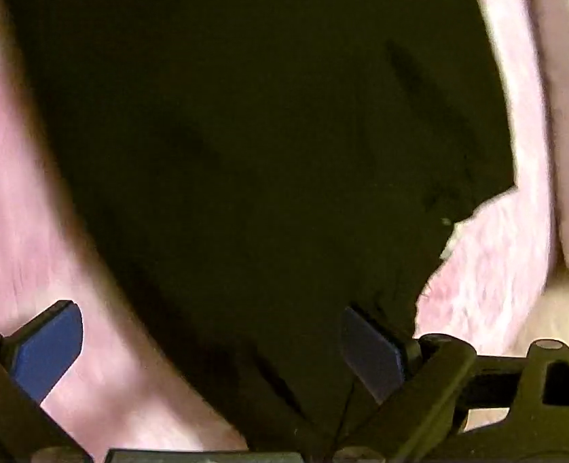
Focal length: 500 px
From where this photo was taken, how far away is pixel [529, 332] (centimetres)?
Approximately 65.3 cm.
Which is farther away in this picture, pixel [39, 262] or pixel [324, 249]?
Pixel [324, 249] is farther.
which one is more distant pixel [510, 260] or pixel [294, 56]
I think pixel [510, 260].
